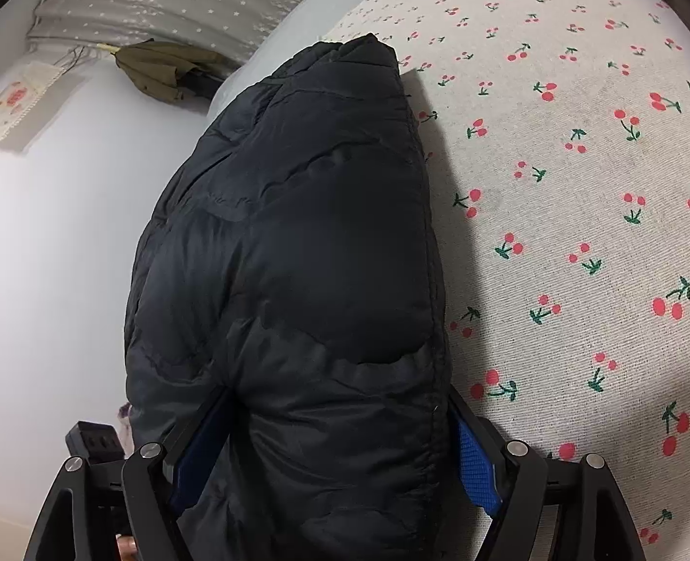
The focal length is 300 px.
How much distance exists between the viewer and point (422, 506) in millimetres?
68

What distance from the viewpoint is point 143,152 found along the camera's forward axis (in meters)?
1.360

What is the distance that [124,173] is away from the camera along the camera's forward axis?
1237 mm

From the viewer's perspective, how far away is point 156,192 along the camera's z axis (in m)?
1.370

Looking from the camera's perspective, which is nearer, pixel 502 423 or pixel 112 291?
pixel 502 423

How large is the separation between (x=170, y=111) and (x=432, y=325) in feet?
7.572

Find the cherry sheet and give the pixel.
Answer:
[577, 209]

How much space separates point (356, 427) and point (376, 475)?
0.017 meters

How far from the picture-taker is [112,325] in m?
1.030

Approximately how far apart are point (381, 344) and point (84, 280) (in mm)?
1474

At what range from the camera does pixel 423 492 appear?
7.1 cm

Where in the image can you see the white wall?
[41,258]

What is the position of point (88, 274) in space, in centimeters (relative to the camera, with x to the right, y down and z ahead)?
(-115.4, -5.6, 99.4)

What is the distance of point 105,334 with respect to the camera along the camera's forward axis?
993 mm

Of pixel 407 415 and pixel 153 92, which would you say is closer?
pixel 407 415

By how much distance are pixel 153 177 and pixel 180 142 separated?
376 mm

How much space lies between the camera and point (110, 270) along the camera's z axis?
1.086m

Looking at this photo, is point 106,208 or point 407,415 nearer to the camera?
point 407,415

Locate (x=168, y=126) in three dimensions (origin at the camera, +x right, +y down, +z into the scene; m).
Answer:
(-1.148, -1.050, 1.552)

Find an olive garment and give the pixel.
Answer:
(162,67)
